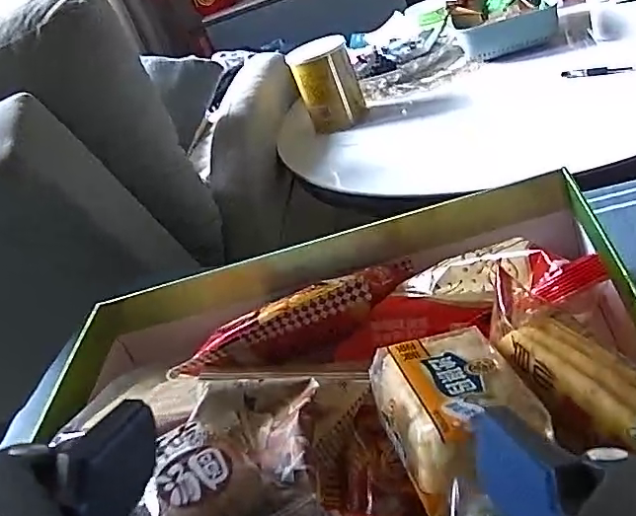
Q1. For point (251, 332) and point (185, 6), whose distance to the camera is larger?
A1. Point (185, 6).

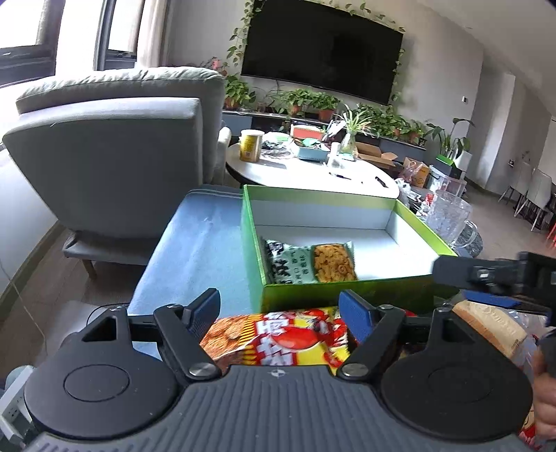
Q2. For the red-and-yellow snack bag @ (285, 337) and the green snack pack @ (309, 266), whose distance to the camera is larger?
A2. The green snack pack.

